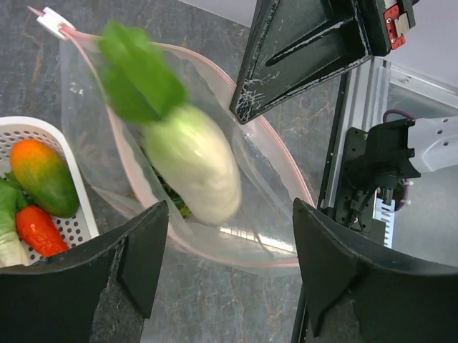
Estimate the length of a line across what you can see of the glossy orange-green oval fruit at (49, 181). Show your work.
Actual size ≈ 11.9 cm
Edge pixels: (16, 143), (75, 211)
Size in pixels = √((75 − 16)² + (211 − 143)²) = 90 px
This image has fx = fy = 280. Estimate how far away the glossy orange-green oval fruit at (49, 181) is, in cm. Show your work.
Depth = focal length × actual size ÷ size in pixels = 280 × 11.9 ÷ 90 = 37.0 cm
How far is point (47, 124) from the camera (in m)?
0.370
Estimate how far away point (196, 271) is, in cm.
42.6
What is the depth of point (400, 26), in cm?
13.7
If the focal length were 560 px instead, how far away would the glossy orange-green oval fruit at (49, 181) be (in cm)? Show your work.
Depth = focal length × actual size ÷ size in pixels = 560 × 11.9 ÷ 90 = 74.0 cm
